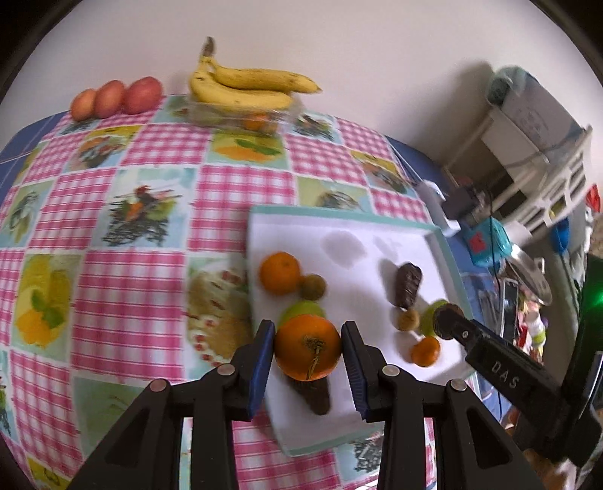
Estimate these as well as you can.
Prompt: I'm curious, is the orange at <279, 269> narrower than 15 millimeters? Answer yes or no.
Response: no

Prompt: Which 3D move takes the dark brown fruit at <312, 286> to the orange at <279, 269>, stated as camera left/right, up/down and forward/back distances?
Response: left: 28 millimeters, up: 15 millimeters, back: 15 millimeters

